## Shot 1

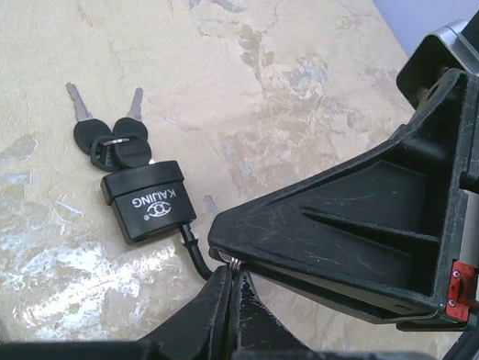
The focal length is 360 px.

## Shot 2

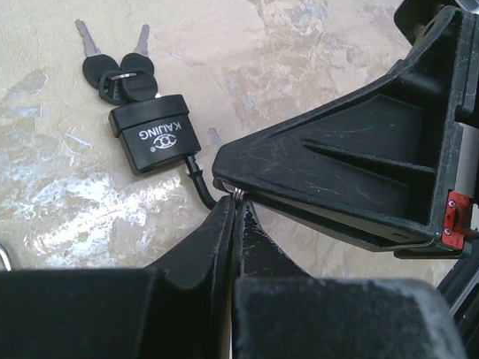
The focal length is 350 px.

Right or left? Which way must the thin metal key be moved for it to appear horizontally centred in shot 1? right
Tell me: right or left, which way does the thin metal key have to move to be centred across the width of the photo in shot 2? right
